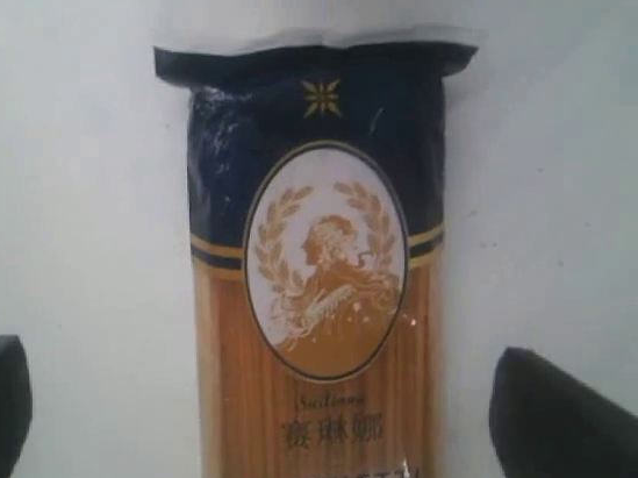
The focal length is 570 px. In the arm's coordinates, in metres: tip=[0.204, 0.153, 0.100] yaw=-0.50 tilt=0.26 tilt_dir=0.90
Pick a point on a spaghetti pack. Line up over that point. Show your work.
Spaghetti pack: pixel (312, 282)
Going straight down, the gripper lands at: (250, 322)
Offset right in the image ≈ 0.019 m
Offset up in the image ≈ 0.014 m
Image right, in the arm's axes = (cos(yaw), sin(yaw)) = (cos(-0.50), sin(-0.50)) = (0.878, -0.479)
Image up, in the arm's axes = (-sin(yaw), cos(yaw)) = (0.479, 0.878)
Move = offset right * image right + offset up * image up = 0.019 * (0.878, -0.479) + 0.014 * (0.479, 0.878) = (0.023, 0.003) m
New position = tip + move = (0.204, 0.153) + (0.023, 0.003) = (0.227, 0.156) m
Length of the move = sqrt(0.023^2 + 0.003^2) = 0.023 m
Lined up already (within 0.02 m)? 0.023 >= 0.02, so no
